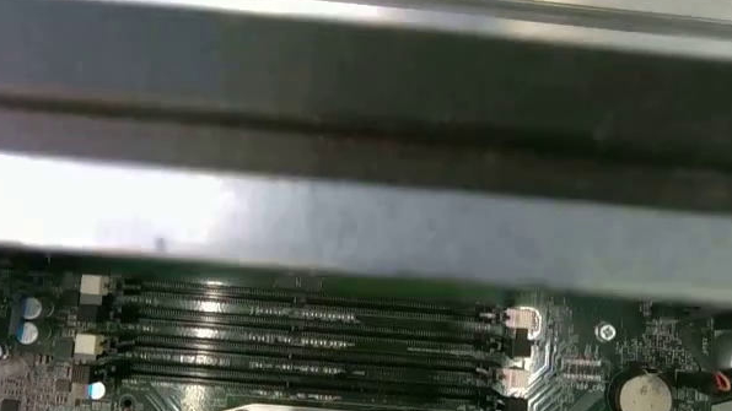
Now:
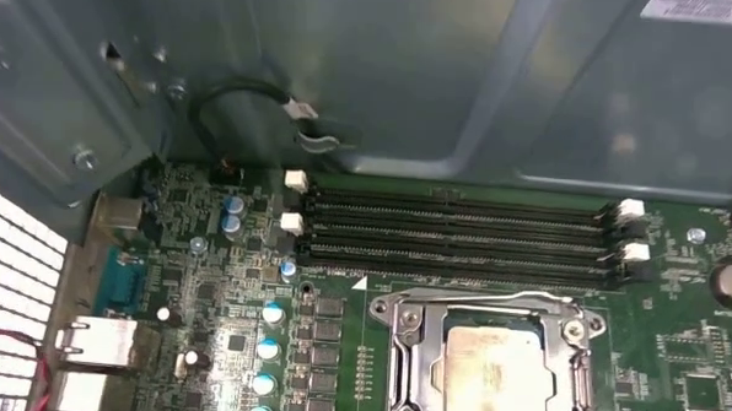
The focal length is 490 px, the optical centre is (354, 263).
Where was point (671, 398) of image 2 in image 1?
out of view
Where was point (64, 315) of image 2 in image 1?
out of view
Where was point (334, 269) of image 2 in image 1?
[160, 379]
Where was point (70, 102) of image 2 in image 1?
out of view
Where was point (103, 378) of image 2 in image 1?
out of view
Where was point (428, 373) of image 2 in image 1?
out of view
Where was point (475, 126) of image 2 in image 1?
hidden
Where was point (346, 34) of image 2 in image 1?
hidden
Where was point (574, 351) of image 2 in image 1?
out of view
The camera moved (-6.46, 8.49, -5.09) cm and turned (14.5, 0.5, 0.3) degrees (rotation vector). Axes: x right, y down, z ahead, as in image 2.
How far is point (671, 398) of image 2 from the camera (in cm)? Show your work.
Same point in image 1: out of view, so can't triangulate
Depth ≈ 20.3 cm
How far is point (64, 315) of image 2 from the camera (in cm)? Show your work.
Same point in image 1: out of view, so can't triangulate
Depth ≈ 17.3 cm
